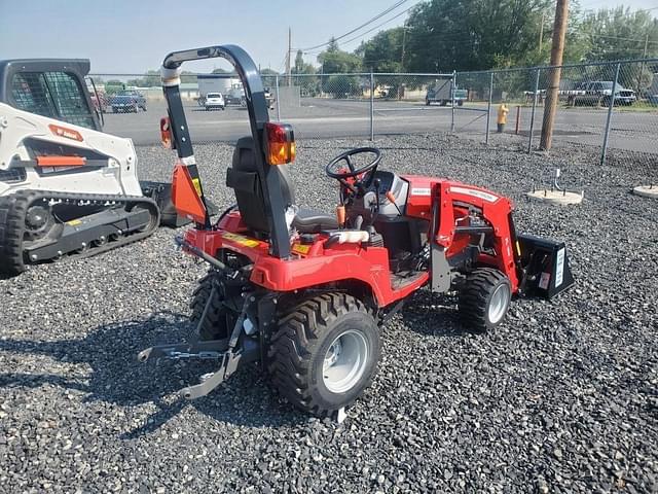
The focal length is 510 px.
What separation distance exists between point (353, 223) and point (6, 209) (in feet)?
12.4

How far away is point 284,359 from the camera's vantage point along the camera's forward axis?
112 inches

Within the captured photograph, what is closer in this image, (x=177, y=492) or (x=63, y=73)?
(x=177, y=492)

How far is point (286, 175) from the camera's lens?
3.03 metres

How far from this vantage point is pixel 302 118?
2427cm

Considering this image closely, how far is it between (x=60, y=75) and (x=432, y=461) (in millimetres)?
6160

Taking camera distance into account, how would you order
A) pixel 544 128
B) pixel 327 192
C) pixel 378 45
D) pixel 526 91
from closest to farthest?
pixel 327 192 < pixel 544 128 < pixel 526 91 < pixel 378 45

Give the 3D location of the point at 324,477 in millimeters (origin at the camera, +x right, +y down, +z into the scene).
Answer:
(-24, 1179, 2617)

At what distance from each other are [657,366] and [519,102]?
74.8 ft

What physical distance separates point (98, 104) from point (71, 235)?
6.84ft

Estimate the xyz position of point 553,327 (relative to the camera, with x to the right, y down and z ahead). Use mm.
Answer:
(1805, 649, 4098)

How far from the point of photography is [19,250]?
16.9 ft

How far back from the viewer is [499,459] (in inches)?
106

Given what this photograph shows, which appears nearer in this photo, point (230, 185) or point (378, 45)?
point (230, 185)

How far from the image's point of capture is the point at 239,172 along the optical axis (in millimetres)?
2936

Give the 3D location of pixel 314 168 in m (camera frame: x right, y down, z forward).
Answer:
(-0.34, -1.78, 11.57)

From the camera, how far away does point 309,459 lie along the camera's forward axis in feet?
8.98

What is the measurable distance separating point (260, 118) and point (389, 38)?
248 feet

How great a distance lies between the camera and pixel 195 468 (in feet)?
8.77

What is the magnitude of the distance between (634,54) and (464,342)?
73012mm

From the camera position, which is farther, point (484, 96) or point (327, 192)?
point (484, 96)

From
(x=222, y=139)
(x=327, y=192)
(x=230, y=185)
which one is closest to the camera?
(x=230, y=185)

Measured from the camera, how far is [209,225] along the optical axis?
348cm
